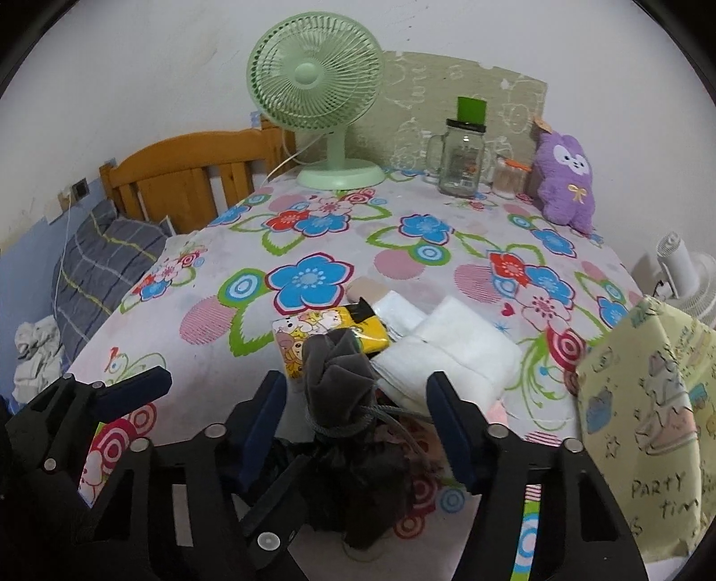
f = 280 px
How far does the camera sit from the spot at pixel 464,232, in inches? Around 13.5 in
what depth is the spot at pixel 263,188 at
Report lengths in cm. Around 47.3 cm
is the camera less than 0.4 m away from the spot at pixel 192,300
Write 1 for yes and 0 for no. 1
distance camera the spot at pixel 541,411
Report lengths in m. Around 0.157 m
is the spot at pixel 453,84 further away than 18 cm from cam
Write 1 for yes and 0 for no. 1
